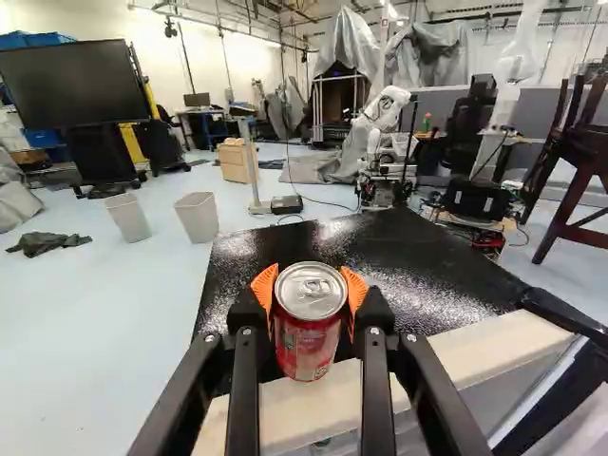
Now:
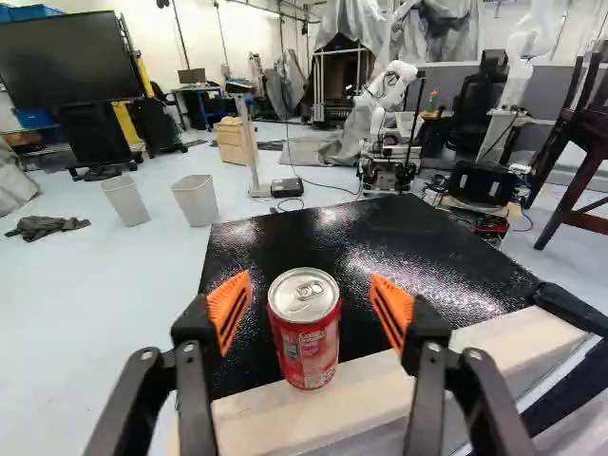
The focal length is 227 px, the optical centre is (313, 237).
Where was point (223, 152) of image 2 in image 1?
[225, 171]
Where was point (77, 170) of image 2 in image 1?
[81, 188]
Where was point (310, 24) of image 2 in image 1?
[309, 53]
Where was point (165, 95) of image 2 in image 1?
[171, 117]
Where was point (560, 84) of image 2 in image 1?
[548, 104]
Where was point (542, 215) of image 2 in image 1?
[539, 230]
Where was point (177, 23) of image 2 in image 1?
[183, 51]
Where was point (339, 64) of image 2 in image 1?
[337, 89]
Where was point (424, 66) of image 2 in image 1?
[416, 91]
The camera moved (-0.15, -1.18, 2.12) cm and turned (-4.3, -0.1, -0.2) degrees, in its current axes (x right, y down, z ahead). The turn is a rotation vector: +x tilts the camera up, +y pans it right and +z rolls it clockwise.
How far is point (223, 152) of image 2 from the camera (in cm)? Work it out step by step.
Match in image 1: (225, 171)
Lens distortion: small
Corrected for the turn = (225, 171) rotated by (4.3, 0.1, 0.2) degrees = (224, 152)
Shift in x = 224 - 223 = 1 px, too small to triangulate
Estimated depth ≈ 343.5 cm
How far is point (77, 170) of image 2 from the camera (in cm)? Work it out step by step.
Match in image 1: (81, 188)
Lens distortion: too large to triangulate
Estimated depth ≈ 342.7 cm
